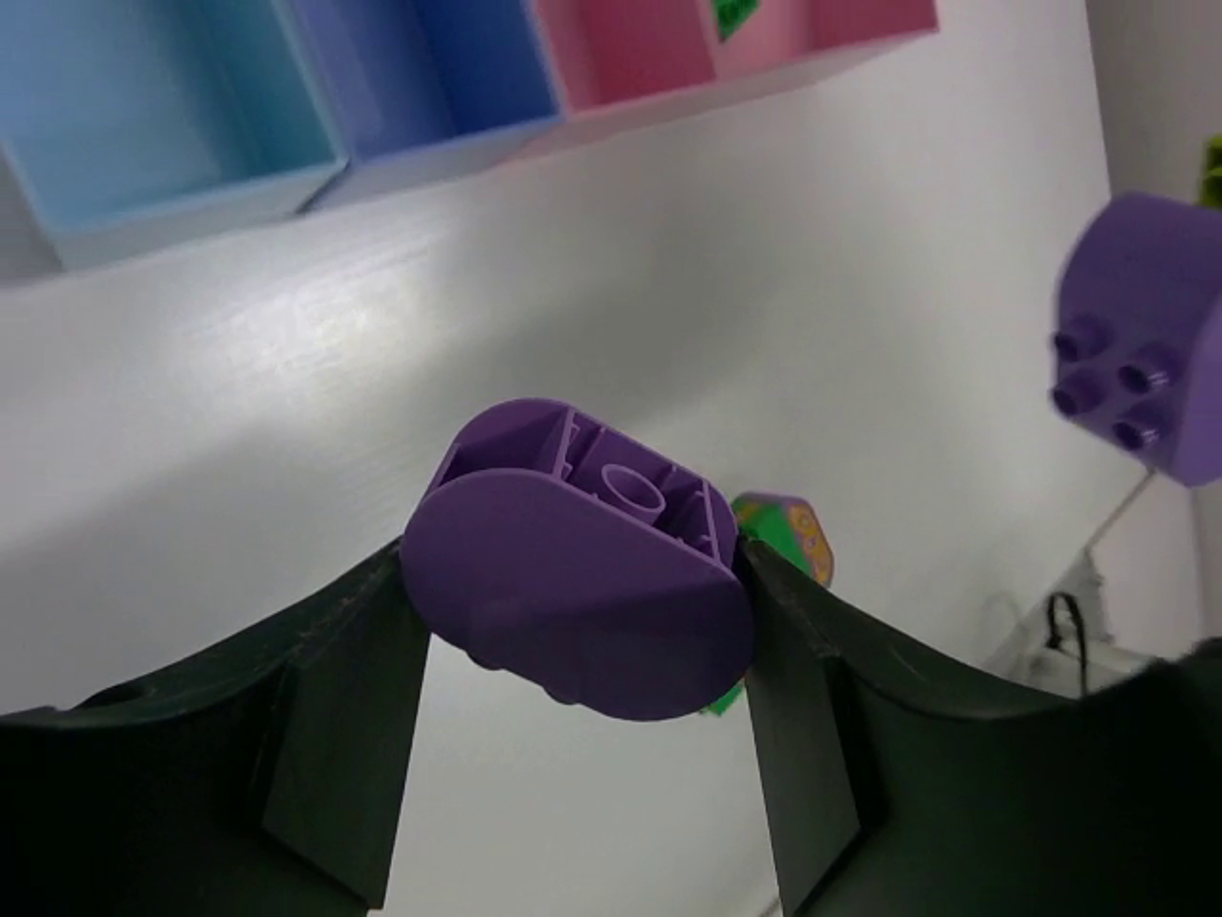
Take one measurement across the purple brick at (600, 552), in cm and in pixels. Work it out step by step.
Actual size: about 4.8 cm
Opposite edges: (531, 680), (656, 452)
Apparent size = sqrt((656 - 531)^2 + (680 - 452)^2) = 260 px
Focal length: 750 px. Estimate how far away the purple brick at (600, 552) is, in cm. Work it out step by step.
Depth = focal length * actual size / apparent size = 750 * 4.8 / 260 = 13.8 cm
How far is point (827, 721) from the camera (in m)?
0.083
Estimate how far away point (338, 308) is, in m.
0.274
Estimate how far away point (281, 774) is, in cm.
7.9
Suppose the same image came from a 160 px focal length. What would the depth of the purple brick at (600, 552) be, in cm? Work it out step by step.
Depth = focal length * actual size / apparent size = 160 * 4.8 / 260 = 3.0 cm
